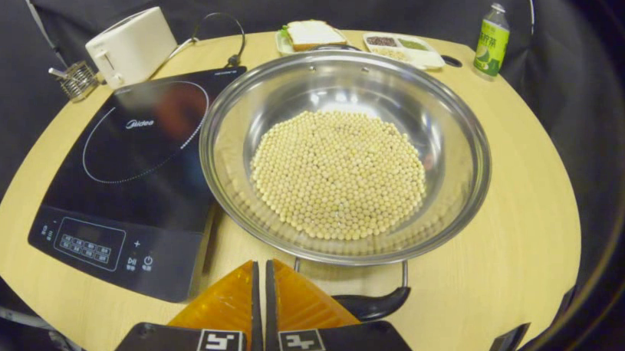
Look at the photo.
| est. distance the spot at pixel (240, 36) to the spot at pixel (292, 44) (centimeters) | 23 |
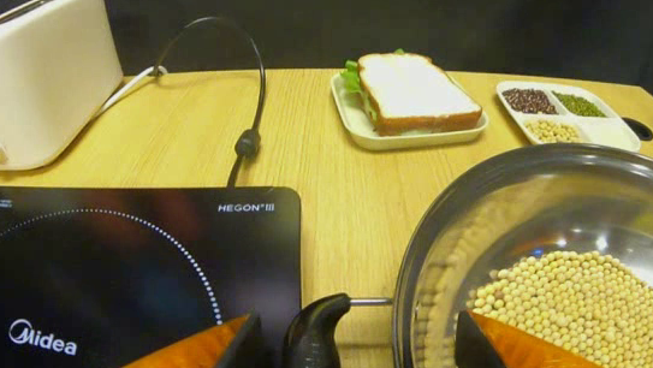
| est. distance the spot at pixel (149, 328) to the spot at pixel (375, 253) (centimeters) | 15 |
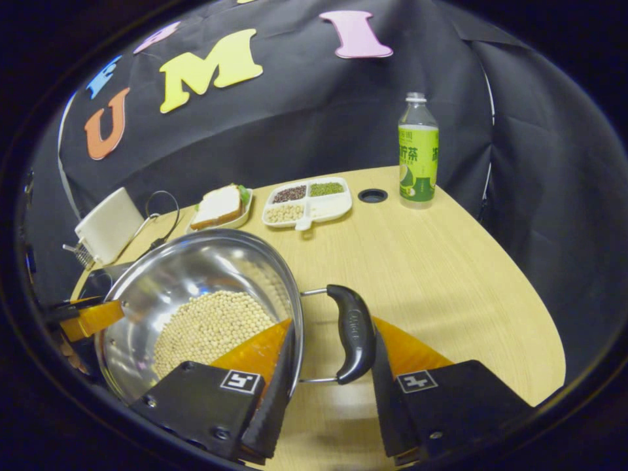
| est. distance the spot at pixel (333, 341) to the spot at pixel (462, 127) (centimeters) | 72 |
